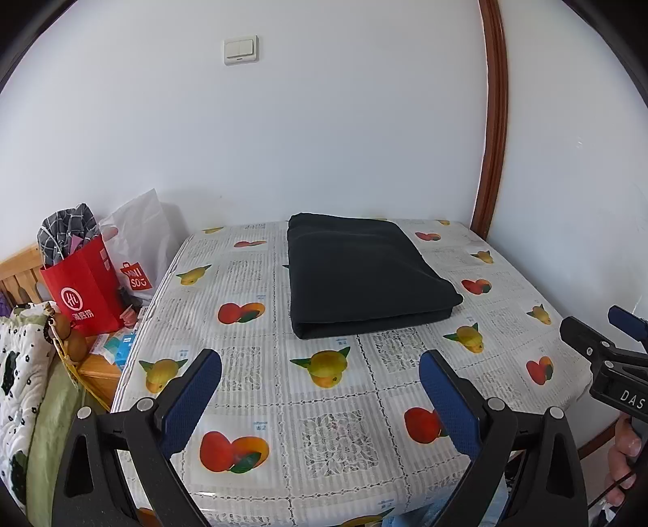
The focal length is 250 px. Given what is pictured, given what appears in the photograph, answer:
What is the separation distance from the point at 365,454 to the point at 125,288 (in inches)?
30.73

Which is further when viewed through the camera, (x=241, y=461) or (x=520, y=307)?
(x=520, y=307)

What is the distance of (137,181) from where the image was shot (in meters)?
0.578

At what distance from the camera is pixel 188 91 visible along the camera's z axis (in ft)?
1.532

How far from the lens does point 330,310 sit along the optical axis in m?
0.357

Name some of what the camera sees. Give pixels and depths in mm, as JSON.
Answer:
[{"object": "folded black garment", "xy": [361, 276], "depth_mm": 391}]

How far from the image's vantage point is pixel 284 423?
265mm

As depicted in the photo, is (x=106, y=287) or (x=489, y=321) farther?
(x=106, y=287)

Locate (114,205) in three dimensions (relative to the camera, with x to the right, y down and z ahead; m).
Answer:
(-0.683, -0.249, 0.597)

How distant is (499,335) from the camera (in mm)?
363

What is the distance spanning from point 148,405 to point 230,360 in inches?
11.55

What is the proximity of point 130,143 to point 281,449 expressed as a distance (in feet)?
2.764

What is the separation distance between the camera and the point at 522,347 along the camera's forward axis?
335 millimetres

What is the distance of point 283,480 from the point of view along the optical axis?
205 millimetres

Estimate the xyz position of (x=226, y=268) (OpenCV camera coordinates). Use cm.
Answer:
(-20.9, -2.8, 53.5)

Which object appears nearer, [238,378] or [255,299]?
[238,378]

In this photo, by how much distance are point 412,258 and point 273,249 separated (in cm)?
33.0

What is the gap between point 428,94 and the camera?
54.5cm
